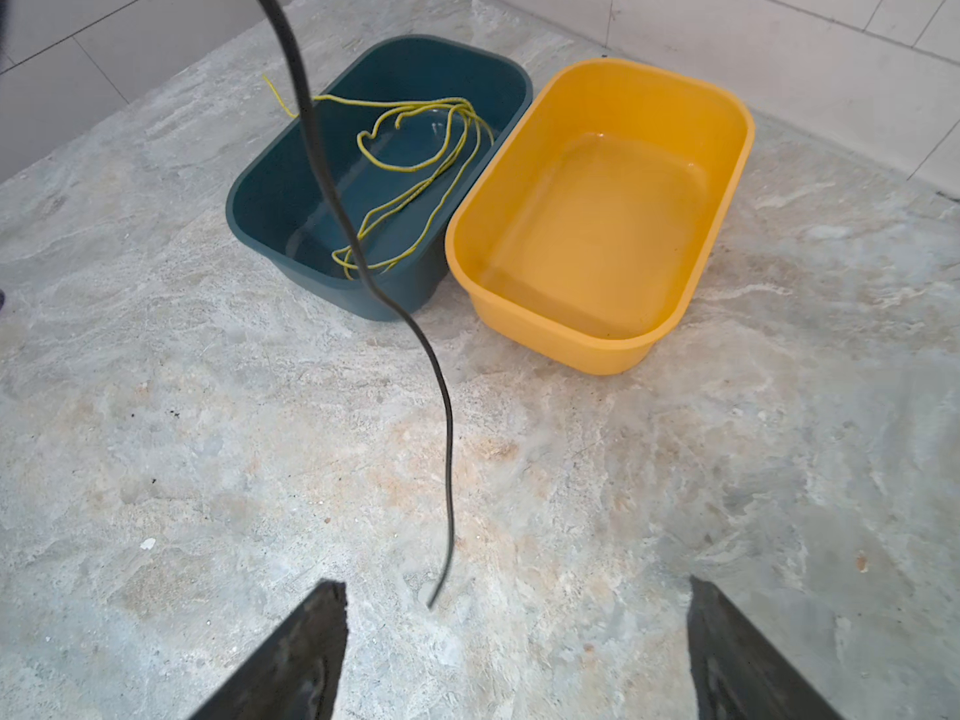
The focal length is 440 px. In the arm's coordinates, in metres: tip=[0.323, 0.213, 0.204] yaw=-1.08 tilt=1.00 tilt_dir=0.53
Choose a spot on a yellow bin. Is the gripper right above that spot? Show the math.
Yellow bin: at (587, 221)
Where the gripper would land: (527, 624)
Offset right in the image ≈ 0.057 m
Offset up in the image ≈ 0.277 m
Image right, in the arm's axes = (cos(yaw), sin(yaw)) = (cos(-1.08), sin(-1.08)) = (0.471, -0.882)
Image up, in the arm's axes = (-sin(yaw), cos(yaw)) = (0.882, 0.471)
Move = offset right · image right + offset up · image up = 0.057 · (0.471, -0.882) + 0.277 · (0.882, 0.471) = (0.271, 0.080) m
Target = tip + move = (0.323, 0.213) + (0.271, 0.080) = (0.594, 0.293) m
Length of the move = √(0.271² + 0.080²) = 0.283 m
Lined up (within 0.02 m)? 0.283 ≥ 0.02, so no
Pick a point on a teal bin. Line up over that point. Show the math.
Teal bin: at (283, 223)
Where the gripper would land: (527, 624)
Offset right in the image ≈ -0.197 m
Offset up in the image ≈ 0.273 m
Image right, in the arm's axes = (cos(yaw), sin(yaw)) = (cos(-1.08), sin(-1.08)) = (0.471, -0.882)
Image up, in the arm's axes = (-sin(yaw), cos(yaw)) = (0.882, 0.471)
Move = offset right · image right + offset up · image up = -0.197 · (0.471, -0.882) + 0.273 · (0.882, 0.471) = (0.148, 0.302) m
Target = tip + move = (0.323, 0.213) + (0.148, 0.302) = (0.471, 0.515) m
Length of the move = √(0.148² + 0.302²) = 0.336 m
Lined up already (within 0.02 m)? 0.336 ≥ 0.02, so no
